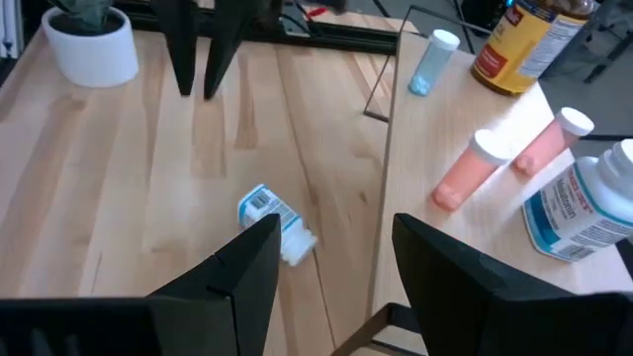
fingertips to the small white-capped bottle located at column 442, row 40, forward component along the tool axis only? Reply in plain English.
About 9.1 inches along the axis.

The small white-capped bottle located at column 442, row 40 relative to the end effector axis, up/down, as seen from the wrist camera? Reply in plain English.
2.7 inches up relative to the gripper axis.

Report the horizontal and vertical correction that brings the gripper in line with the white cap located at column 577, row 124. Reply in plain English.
Shift 8.0 inches to the right and 0.1 inches up.

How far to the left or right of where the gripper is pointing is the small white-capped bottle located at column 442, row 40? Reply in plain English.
Just about 4.3 inches to the right.

